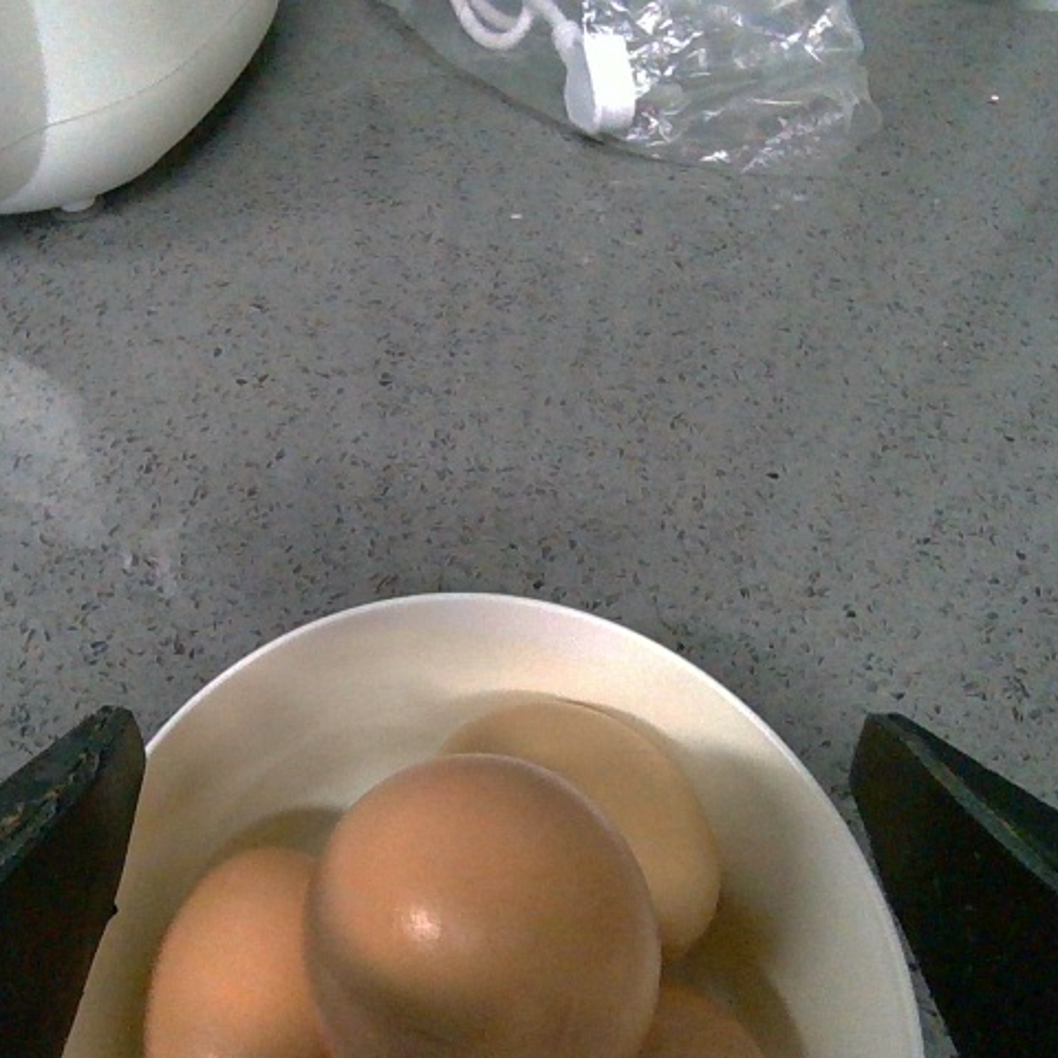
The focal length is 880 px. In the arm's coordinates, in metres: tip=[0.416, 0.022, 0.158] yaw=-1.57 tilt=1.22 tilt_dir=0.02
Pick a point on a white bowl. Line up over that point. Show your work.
White bowl: pixel (355, 695)
Spot straight below the gripper: (478, 736)
Offset right in the image ≈ -0.019 m
Offset up in the image ≈ 0.031 m
Image right, in the arm's axes = (cos(yaw), sin(yaw)) = (cos(-1.57), sin(-1.57)) = (0.001, -1.000)
Image up, in the arm's axes = (-sin(yaw), cos(yaw)) = (1.000, 0.001)
Move = offset right * image right + offset up * image up = -0.019 * (0.001, -1.000) + 0.031 * (1.000, 0.001) = (0.031, 0.019) m
Target = tip + move = (0.416, 0.022) + (0.031, 0.019) = (0.447, 0.041) m
Distance to move = sqrt(0.031^2 + 0.019^2) = 0.036 m
Lined up before the move (within 0.02 m)? 0.036 >= 0.02, so no
